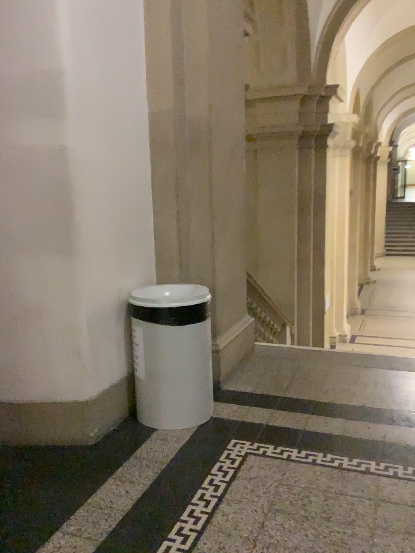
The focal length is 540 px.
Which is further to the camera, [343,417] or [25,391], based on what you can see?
[343,417]

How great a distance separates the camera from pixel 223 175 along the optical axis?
3573 millimetres

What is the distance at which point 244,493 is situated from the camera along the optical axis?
2.28 metres

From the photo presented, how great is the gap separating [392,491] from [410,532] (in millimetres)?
260

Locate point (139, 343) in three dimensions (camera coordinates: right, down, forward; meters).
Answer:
(-0.37, 0.37, 2.94)

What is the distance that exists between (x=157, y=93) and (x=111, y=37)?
16.0 inches

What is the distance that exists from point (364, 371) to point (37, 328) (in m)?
2.21

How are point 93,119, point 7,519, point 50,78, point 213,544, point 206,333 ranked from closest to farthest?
point 213,544 < point 7,519 < point 50,78 < point 93,119 < point 206,333

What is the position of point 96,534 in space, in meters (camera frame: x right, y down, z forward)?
(-0.42, 0.98, 2.04)

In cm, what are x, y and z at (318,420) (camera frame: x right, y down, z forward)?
(61, 79, 298)

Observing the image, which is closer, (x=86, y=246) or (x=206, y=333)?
(x=86, y=246)

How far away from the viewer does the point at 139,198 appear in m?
3.17

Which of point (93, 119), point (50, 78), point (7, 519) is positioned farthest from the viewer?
point (93, 119)

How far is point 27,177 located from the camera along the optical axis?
256 cm

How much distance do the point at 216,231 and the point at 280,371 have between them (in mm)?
1084

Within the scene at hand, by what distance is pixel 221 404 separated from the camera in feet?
10.6

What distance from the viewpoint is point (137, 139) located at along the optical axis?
3.12m

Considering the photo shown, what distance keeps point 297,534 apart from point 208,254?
185cm

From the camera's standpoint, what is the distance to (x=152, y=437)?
2.82 meters

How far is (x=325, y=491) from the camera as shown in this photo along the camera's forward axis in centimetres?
229

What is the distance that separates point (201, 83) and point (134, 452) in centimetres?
212

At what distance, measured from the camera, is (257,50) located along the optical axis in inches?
160

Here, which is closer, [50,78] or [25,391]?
[50,78]
